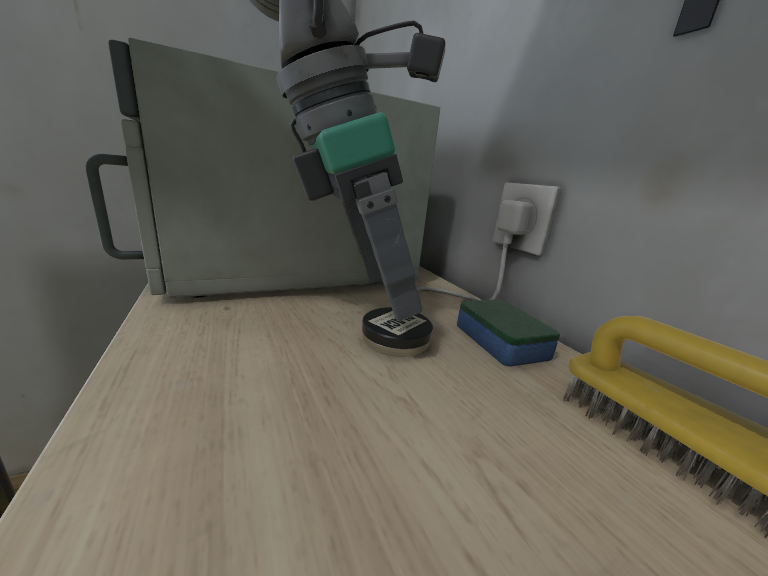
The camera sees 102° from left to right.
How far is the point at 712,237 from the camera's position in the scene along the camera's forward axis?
0.843 ft

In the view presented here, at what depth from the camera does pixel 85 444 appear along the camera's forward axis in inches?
7.28

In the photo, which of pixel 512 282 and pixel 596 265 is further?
pixel 512 282

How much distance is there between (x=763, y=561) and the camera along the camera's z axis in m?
0.158

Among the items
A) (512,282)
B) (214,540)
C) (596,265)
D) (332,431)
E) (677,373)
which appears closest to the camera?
(214,540)

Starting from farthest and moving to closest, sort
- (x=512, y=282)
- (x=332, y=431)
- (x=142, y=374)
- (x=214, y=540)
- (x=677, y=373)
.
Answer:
1. (x=512, y=282)
2. (x=677, y=373)
3. (x=142, y=374)
4. (x=332, y=431)
5. (x=214, y=540)

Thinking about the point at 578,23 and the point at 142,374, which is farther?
the point at 578,23

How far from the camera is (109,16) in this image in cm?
68.4

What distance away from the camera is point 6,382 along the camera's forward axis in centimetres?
82.6

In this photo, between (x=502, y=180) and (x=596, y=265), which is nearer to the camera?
(x=596, y=265)

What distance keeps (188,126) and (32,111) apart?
28.05 inches

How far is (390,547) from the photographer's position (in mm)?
148

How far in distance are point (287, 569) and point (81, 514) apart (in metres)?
0.104

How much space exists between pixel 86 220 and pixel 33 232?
0.351 ft

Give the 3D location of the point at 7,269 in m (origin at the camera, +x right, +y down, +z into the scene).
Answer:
(-0.906, -0.045, 0.753)

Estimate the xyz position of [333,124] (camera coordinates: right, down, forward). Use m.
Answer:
(-0.036, -0.117, 0.224)

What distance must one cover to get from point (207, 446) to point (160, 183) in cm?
27.3

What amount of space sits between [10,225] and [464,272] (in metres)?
1.034

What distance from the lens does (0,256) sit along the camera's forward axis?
74.0cm

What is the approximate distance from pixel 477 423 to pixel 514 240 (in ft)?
0.908

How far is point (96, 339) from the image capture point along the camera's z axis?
34.63 inches

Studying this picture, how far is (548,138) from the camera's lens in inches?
14.99

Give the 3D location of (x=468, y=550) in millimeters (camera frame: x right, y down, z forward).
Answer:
(41, 126, 150)
